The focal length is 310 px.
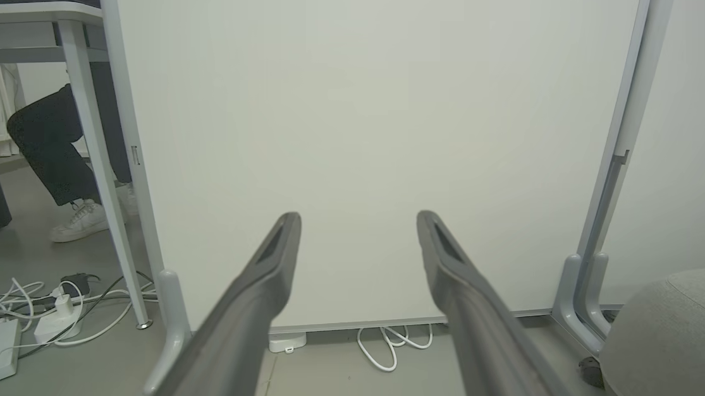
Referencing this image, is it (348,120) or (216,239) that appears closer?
(348,120)

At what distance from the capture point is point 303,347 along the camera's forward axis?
2.585ft

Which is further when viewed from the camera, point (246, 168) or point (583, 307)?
point (583, 307)

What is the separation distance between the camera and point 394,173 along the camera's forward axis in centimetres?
63.8

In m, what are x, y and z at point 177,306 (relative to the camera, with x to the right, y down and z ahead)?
(-0.392, 0.244, 0.706)

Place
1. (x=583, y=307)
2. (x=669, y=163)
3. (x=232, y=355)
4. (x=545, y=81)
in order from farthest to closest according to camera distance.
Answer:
(x=583, y=307) > (x=669, y=163) > (x=545, y=81) > (x=232, y=355)

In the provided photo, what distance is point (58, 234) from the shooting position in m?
1.425

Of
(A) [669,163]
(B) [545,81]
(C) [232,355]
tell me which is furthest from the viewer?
(A) [669,163]

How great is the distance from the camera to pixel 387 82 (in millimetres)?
579

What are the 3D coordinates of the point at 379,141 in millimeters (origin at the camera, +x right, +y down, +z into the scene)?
(55, -114, 615)

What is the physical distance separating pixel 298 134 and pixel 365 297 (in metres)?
0.408

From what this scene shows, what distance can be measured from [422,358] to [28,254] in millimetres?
1698

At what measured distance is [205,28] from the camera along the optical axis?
53.5cm

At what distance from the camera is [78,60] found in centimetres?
68.1

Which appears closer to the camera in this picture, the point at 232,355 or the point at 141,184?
the point at 232,355

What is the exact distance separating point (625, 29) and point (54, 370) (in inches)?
57.67

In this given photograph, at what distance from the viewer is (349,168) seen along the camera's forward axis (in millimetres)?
630

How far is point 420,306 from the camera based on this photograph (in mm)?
754

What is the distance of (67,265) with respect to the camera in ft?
4.116

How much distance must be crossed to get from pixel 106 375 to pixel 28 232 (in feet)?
4.474

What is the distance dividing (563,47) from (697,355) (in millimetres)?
558

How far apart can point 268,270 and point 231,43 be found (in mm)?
579

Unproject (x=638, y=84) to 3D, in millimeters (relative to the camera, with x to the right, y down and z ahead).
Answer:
(613, -243, 607)
